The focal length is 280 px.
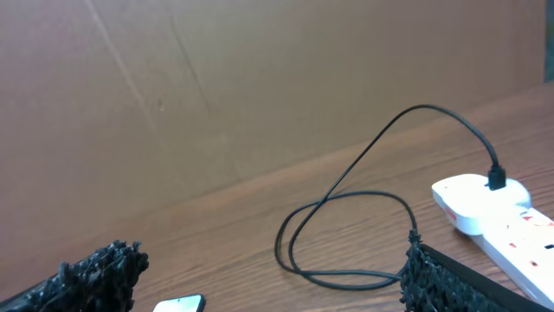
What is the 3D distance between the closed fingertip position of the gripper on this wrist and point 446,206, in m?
0.277

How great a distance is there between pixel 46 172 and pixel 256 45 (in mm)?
600

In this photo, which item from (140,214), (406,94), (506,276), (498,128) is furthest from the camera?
(140,214)

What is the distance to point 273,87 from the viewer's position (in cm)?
58.8

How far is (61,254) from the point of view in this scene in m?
0.670

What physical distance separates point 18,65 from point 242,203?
0.562 metres

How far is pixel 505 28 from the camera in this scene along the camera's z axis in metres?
0.527

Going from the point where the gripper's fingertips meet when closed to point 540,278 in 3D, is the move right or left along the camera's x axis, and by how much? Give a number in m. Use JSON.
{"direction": "right", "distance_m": 0.214}

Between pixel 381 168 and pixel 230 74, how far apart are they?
1.143ft

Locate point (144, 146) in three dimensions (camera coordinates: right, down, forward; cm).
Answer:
(-29.9, -2.1, 64.8)

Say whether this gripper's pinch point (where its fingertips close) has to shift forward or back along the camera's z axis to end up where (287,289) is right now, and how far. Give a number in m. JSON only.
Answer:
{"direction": "forward", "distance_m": 0.238}

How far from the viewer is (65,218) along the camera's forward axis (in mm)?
733

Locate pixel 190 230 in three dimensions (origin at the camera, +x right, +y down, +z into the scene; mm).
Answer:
(-164, 148, 545)

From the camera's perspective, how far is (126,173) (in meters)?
0.675

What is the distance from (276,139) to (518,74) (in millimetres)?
503

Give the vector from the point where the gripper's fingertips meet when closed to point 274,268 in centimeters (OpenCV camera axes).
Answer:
(0.1, 11.6, 27.8)

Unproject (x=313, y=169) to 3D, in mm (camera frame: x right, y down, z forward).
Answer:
(82, 30, 585)

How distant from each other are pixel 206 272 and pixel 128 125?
1.302 ft

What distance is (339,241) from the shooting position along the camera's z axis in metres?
0.372

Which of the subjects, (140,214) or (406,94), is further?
(140,214)

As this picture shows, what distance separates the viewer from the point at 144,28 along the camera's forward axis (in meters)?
0.556

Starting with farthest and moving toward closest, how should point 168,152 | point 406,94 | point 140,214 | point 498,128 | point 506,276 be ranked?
1. point 140,214
2. point 168,152
3. point 406,94
4. point 498,128
5. point 506,276

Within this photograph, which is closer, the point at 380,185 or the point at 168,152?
the point at 380,185

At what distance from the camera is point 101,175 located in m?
0.680

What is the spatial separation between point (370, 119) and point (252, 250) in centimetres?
36.9

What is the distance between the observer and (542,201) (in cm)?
31.3

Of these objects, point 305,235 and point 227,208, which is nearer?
point 305,235
